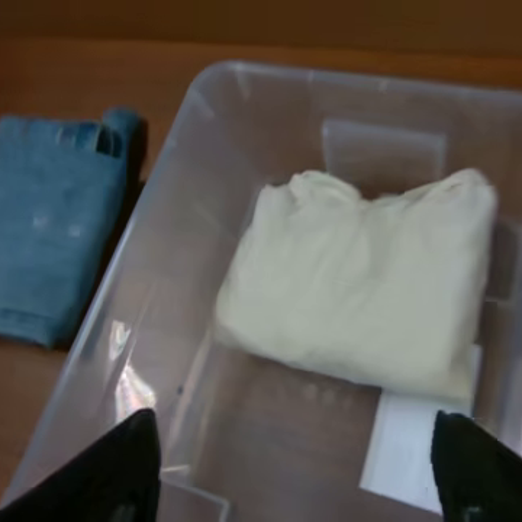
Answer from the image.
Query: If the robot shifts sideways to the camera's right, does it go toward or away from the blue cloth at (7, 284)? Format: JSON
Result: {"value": "away from"}
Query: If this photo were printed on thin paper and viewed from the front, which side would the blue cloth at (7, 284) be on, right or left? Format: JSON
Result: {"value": "left"}
